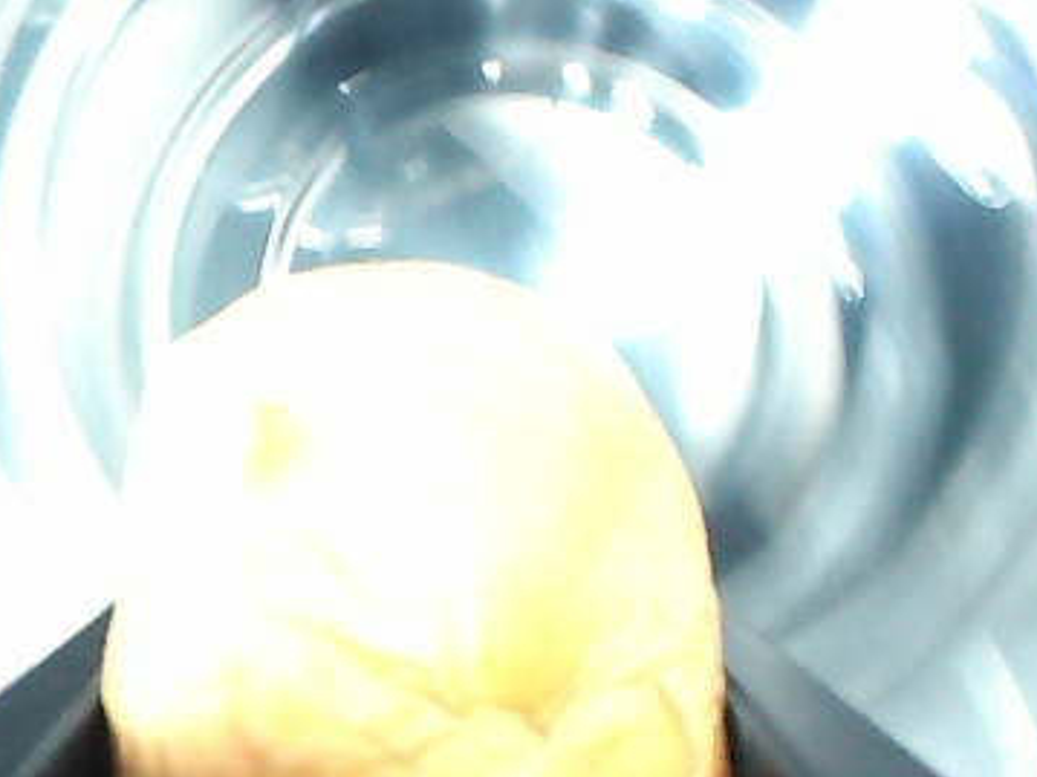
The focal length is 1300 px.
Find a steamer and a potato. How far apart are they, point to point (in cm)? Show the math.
Steamer: pixel (616, 148), depth ≈ 34.0 cm
Potato: pixel (408, 639), depth ≈ 8.6 cm
Gap across the image ≈ 8.5 cm
Depth gap = 34.0 - 8.6 = 25.4 cm
Total distance = √(gap across the image² + depth gap²) = √(8.5² + 25.4²) = 26.8 cm
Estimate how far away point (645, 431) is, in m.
0.103
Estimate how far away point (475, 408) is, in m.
0.095
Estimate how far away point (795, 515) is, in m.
0.302
